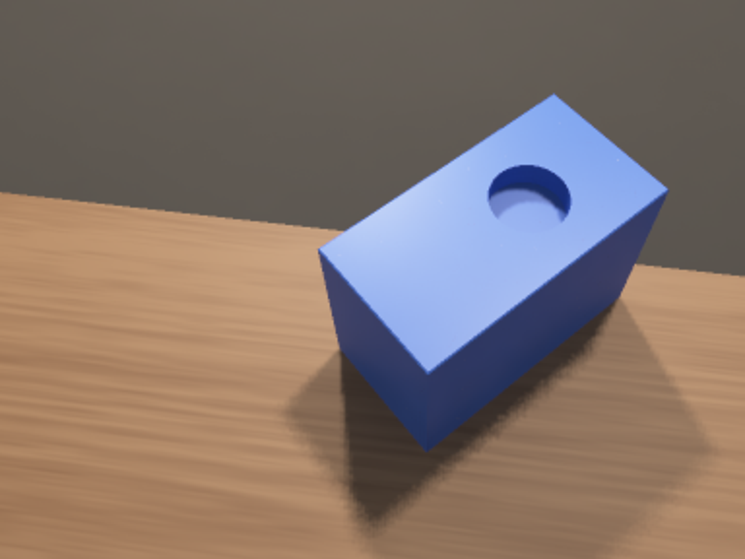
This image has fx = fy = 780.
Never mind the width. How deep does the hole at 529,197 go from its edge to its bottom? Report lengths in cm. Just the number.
0.9

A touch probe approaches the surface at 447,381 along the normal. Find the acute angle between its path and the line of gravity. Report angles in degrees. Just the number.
90

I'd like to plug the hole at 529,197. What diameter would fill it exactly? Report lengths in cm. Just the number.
2.6

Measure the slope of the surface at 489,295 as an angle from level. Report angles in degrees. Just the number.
0

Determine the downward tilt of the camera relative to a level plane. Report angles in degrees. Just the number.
60

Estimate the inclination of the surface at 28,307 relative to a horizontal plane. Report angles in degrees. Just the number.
0

